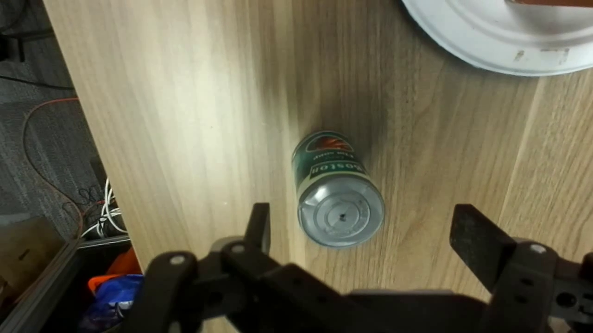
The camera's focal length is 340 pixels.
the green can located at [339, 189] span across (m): 0.04
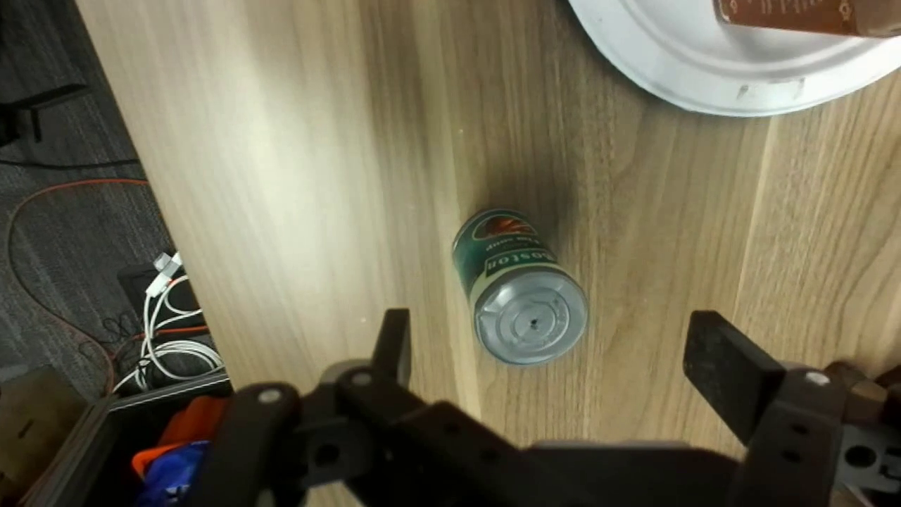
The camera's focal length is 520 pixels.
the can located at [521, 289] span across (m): 0.04
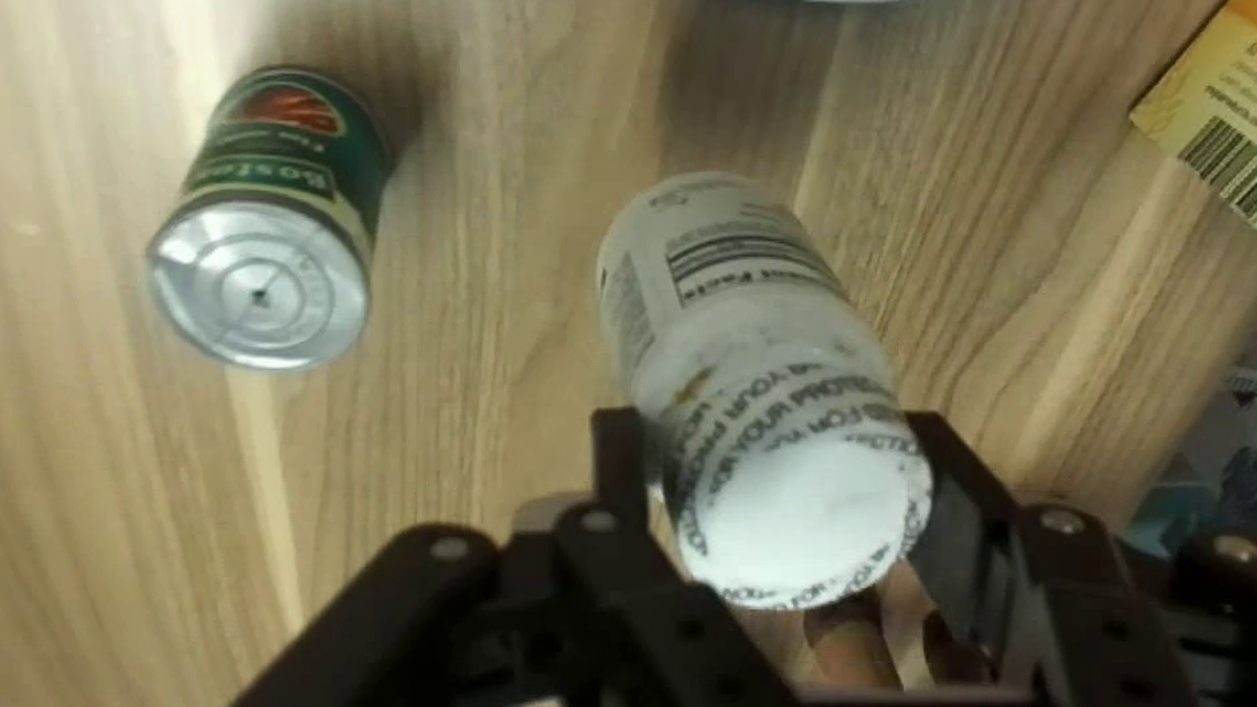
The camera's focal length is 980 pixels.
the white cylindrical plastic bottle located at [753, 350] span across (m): 0.04
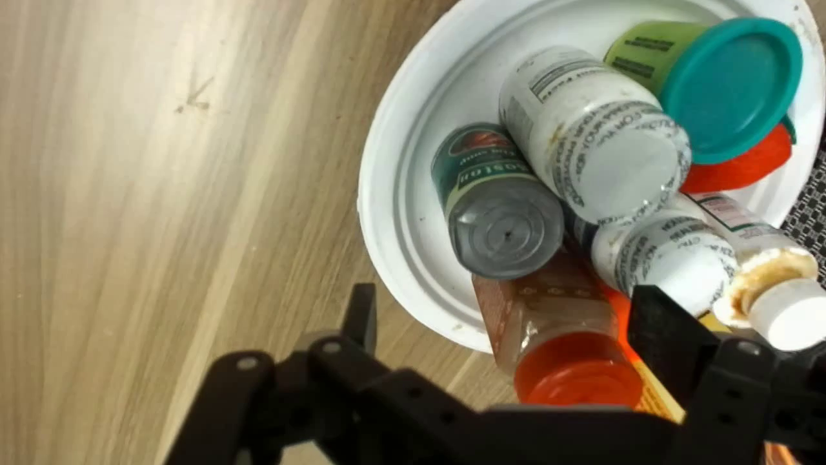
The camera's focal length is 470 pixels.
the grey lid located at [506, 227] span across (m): 0.04
